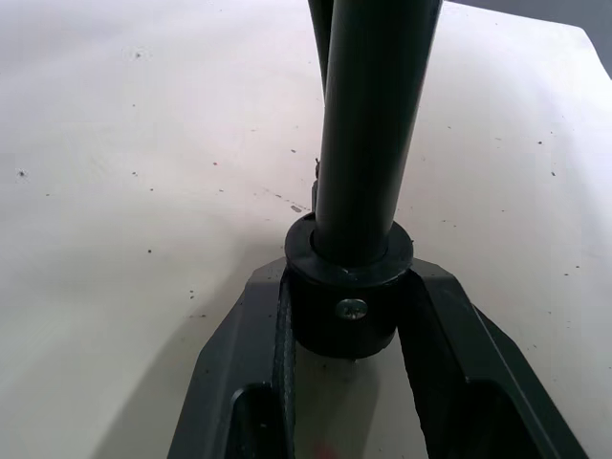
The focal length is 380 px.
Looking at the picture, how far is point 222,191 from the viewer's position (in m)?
0.138

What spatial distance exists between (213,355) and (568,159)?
0.666 feet

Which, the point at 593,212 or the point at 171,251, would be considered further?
the point at 593,212

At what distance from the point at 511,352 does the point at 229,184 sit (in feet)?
0.353

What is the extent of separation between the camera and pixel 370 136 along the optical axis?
62 millimetres

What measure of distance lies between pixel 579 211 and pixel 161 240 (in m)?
0.169

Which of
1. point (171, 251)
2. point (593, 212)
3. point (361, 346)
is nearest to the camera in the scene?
point (361, 346)

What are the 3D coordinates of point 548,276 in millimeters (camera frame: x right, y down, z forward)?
(84, 17, 130)

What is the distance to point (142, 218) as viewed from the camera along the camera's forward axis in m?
0.124

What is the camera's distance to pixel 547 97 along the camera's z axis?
0.238 meters

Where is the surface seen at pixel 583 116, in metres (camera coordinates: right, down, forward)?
(0.169, -0.069, 0.225)

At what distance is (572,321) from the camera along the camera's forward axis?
0.381ft

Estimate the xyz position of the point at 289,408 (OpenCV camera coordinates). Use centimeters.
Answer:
(-0.3, 3.2, 6.6)

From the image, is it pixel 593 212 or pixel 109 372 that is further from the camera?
pixel 593 212

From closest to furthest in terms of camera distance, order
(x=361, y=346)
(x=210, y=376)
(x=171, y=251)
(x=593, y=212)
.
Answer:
(x=210, y=376) < (x=361, y=346) < (x=171, y=251) < (x=593, y=212)

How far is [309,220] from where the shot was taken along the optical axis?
0.297 feet

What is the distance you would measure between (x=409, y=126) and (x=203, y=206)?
3.42 inches

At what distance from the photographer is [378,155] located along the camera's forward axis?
64mm

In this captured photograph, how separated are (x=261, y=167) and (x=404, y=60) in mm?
98

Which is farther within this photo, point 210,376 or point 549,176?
point 549,176

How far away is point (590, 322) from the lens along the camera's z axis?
117mm

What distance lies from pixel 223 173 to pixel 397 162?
9.3 centimetres

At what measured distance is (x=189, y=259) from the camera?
0.377 ft
